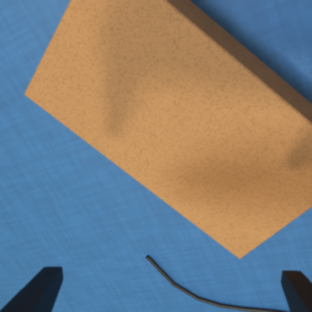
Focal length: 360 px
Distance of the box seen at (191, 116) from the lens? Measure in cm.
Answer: Roughly 17.9 centimetres.
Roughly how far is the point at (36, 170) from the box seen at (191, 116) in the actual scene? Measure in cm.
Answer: 14.8 centimetres
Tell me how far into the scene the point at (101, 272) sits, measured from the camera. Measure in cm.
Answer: Estimated at 31.0 centimetres.
